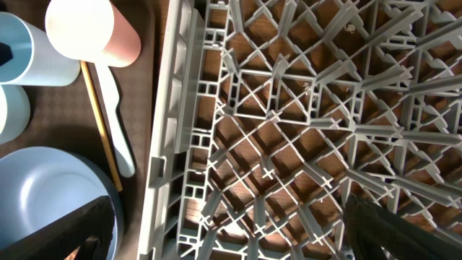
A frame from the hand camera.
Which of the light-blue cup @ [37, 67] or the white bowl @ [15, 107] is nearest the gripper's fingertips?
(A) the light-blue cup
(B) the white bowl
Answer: A
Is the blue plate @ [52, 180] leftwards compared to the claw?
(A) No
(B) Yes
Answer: B
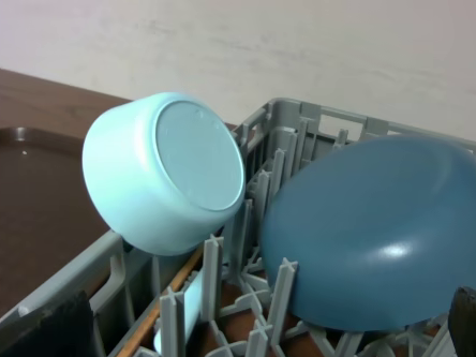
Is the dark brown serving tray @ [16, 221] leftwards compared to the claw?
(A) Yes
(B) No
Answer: A
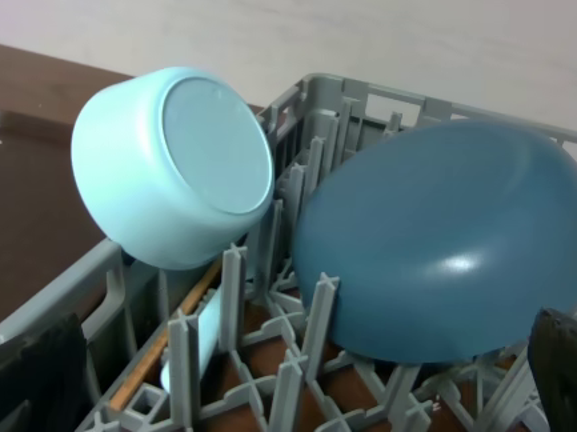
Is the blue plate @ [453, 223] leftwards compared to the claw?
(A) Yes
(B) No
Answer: B
